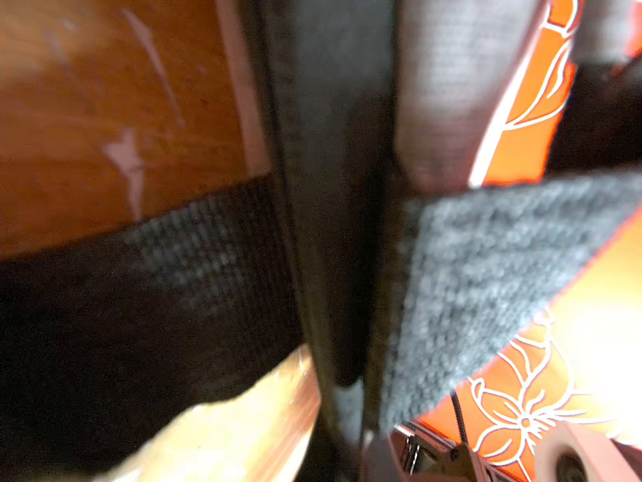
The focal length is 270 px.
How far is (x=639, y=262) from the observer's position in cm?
39.0

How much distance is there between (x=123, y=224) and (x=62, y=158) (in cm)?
1.4

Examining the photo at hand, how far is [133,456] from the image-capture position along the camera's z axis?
7.6 cm

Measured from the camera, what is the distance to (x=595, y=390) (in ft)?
1.49

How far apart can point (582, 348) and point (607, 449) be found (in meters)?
0.50

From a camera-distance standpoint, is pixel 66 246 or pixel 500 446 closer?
pixel 66 246

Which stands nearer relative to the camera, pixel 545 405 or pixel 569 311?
pixel 569 311

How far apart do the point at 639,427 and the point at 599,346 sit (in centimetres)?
14.4

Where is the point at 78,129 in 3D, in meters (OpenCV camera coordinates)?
(-0.040, -0.017, 0.047)

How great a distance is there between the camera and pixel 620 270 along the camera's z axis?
1.323ft

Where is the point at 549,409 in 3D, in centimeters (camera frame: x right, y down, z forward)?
(44.9, 31.0, 49.8)

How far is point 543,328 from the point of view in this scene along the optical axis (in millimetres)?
479

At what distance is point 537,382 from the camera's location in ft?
1.64

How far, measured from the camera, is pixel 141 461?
7.9cm

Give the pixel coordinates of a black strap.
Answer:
(163,271)

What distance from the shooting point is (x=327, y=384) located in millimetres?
69

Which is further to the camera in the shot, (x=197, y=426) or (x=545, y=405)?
(x=545, y=405)

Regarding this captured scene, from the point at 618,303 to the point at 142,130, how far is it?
65.6cm
